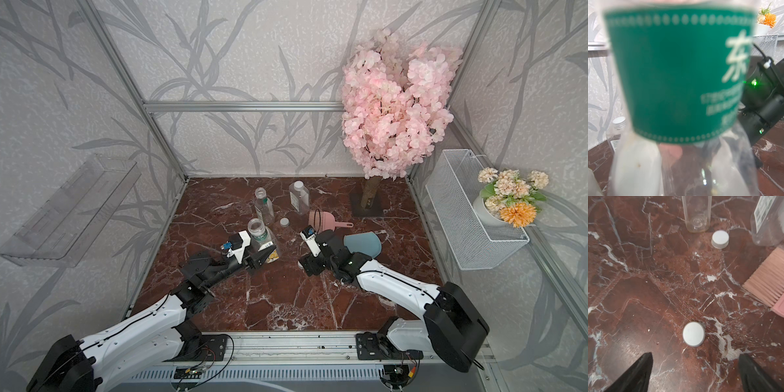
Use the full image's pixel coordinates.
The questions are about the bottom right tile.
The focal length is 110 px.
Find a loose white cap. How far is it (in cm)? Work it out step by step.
Pixel: (693, 334)
Opposite edges: (682, 334), (705, 334)
Apparent size = 705 − 682 = 23 px
Physical size ≈ 4.0 cm
Depth = focal length × physical size / apparent size = 110 × 4.0 / 23 = 19.1 cm
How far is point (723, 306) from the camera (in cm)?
21.5
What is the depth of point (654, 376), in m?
0.185
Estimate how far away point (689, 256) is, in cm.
25.8
